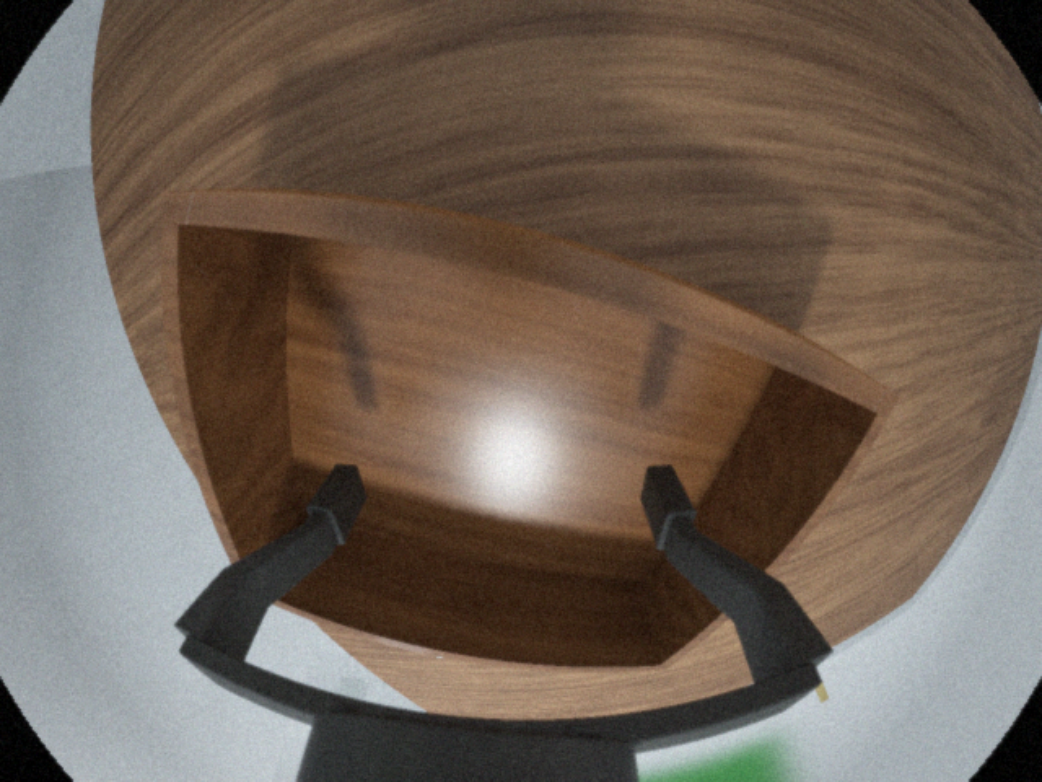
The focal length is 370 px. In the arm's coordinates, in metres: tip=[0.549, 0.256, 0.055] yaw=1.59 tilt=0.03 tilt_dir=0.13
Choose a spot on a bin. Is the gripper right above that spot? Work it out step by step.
Bin: pixel (490, 422)
Spot straight below the gripper: (503, 440)
Offset right in the image: about -0.004 m
Offset up in the image: about 0.008 m
Image right, in the arm's axes = (cos(yaw), sin(yaw)) = (cos(1.59), sin(1.59)) = (-0.019, 1.000)
Image up, in the arm's axes = (-sin(yaw), cos(yaw)) = (-1.000, -0.019)
Move = offset right * image right + offset up * image up = -0.004 * (-0.019, 1.000) + 0.008 * (-1.000, -0.019) = (-0.008, -0.004) m
Goal = tip + move = (0.549, 0.256) + (-0.008, -0.004) = (0.541, 0.252) m
Distance to move = sqrt((-0.008)^2 + (-0.004)^2) = 0.009 m
Lined up (within 0.02 m)? 0.009 < 0.02, so yes
